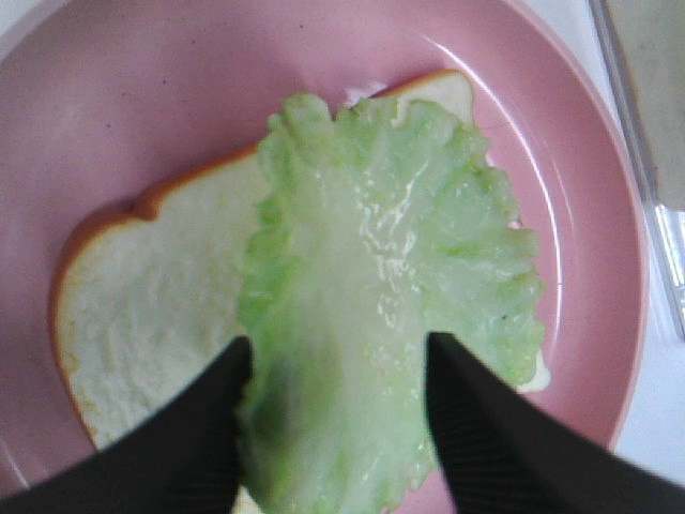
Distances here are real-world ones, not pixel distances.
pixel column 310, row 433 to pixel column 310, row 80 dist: 97 mm.
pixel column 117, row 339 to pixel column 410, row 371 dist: 73 mm.
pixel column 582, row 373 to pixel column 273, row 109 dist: 139 mm.
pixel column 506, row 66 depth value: 164 mm.
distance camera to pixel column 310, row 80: 156 mm.
